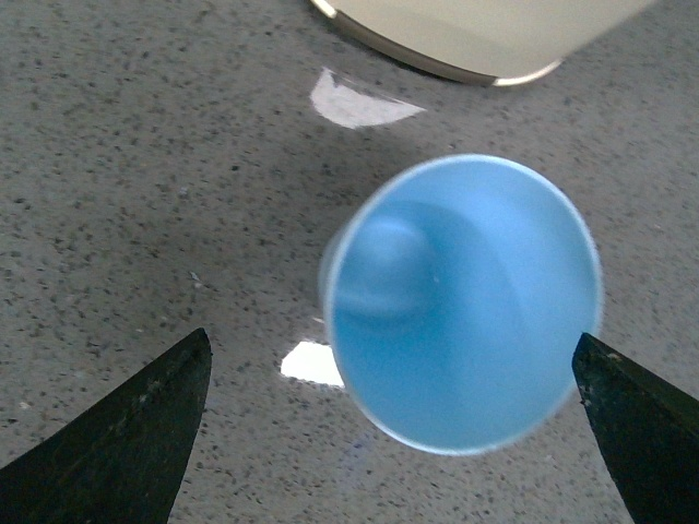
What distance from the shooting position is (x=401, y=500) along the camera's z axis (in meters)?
0.200

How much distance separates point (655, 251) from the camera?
22.8cm

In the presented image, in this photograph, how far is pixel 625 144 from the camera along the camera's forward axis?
221 millimetres

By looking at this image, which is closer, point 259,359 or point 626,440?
point 626,440

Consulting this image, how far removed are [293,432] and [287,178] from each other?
10.8cm

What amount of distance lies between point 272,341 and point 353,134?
0.094 m

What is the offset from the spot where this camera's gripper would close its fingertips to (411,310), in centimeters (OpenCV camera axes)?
(1.7, 0.0, 9.0)

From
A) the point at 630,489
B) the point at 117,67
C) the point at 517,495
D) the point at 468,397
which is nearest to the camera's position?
the point at 630,489

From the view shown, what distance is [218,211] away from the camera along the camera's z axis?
0.571 ft

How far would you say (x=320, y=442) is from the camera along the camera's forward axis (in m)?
0.189

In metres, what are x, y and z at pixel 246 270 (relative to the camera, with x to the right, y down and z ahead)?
(-0.042, 0.001, 0.178)

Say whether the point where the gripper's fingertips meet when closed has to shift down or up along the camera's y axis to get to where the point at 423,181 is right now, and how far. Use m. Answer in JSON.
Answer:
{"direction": "up", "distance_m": 0.042}

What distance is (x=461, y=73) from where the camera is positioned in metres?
0.177

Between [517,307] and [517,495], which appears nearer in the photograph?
[517,307]

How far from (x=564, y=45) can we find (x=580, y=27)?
0.013 metres

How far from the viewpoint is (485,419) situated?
0.405ft

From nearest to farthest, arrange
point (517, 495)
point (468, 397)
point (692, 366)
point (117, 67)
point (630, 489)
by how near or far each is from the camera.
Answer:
point (630, 489) < point (468, 397) < point (117, 67) < point (517, 495) < point (692, 366)

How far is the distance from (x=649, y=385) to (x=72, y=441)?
9.9 centimetres

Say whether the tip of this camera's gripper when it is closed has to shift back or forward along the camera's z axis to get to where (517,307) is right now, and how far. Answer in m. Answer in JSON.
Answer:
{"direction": "forward", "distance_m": 0.046}

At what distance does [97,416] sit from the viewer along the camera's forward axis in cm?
7.1

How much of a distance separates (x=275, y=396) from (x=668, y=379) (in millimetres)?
209

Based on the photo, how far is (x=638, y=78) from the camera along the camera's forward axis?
222 mm

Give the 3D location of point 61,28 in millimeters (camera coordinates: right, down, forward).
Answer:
(-106, -88, 159)

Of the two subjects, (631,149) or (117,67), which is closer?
(117,67)

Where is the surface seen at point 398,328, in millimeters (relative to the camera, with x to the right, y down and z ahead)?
(21, 26, 189)

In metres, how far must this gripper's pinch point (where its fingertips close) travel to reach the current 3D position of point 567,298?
0.062

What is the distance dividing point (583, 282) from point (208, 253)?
0.438 feet
